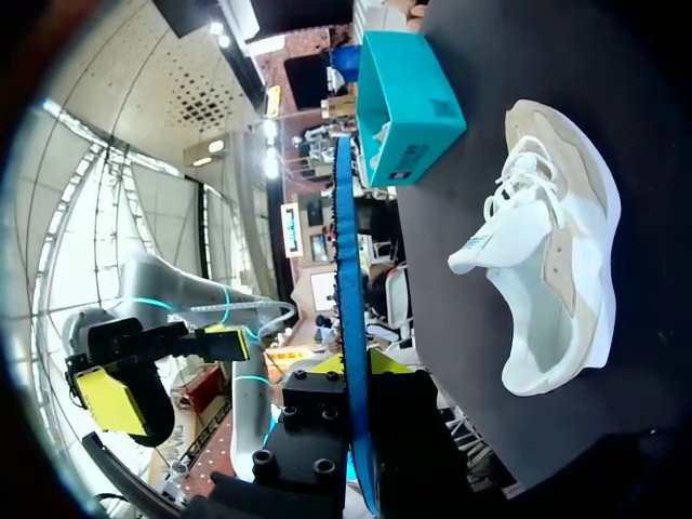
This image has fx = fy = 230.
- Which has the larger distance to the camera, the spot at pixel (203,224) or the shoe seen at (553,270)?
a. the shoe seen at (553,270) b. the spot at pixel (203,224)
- b. the spot at pixel (203,224)
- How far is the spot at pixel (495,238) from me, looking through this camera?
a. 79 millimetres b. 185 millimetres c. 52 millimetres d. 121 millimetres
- d. 121 millimetres
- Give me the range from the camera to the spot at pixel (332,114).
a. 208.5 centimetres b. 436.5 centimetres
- b. 436.5 centimetres
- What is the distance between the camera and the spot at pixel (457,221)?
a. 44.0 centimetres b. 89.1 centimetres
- a. 44.0 centimetres
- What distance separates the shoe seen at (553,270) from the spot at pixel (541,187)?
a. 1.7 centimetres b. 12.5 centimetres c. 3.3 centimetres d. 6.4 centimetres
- d. 6.4 centimetres
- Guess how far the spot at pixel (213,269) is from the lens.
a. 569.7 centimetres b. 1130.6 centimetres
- a. 569.7 centimetres
